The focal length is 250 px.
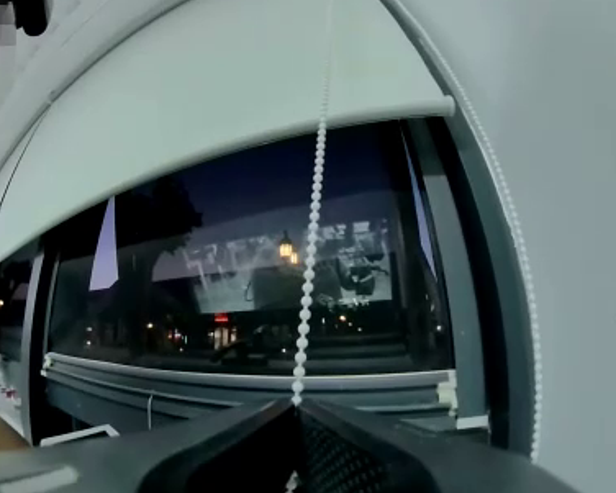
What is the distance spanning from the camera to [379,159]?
340 millimetres

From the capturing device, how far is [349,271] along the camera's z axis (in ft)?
0.969

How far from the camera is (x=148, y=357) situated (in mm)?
324

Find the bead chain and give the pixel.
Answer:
(312, 230)

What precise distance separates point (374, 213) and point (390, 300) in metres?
0.112

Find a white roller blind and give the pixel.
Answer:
(213, 79)

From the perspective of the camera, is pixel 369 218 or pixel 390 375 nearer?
pixel 390 375

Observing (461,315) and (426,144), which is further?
(426,144)

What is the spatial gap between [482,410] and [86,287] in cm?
70.8

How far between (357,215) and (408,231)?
67 millimetres

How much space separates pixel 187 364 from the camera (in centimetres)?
30.5

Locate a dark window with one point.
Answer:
(244, 295)

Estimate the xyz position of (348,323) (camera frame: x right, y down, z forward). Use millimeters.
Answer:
(47, 88, 273)

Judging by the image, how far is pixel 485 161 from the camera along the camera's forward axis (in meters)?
0.242

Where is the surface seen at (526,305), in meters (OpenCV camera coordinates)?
(0.203, 0.048, 0.183)

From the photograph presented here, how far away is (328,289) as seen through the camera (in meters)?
0.294

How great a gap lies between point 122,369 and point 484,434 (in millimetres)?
509

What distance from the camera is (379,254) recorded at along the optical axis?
0.960 feet

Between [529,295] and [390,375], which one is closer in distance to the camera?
[529,295]

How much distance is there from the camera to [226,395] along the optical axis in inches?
10.13
